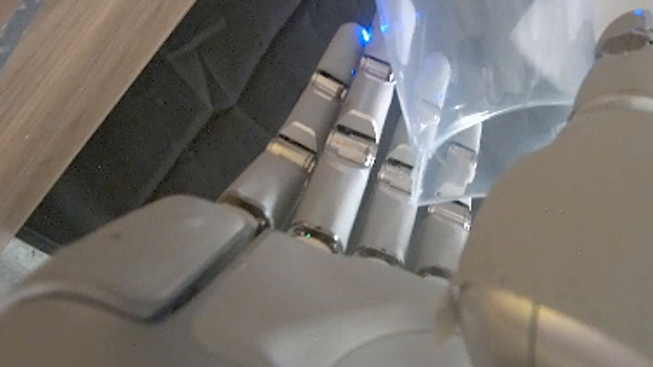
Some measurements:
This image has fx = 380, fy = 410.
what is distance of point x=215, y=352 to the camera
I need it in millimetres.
approx. 61 millimetres
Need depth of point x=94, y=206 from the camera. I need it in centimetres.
approx. 68.7 centimetres
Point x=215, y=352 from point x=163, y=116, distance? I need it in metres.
approx. 0.583 metres
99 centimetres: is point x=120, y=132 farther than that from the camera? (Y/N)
N
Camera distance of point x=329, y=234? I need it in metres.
approx. 0.105 metres
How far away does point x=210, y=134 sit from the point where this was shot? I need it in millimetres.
approx. 600 millimetres
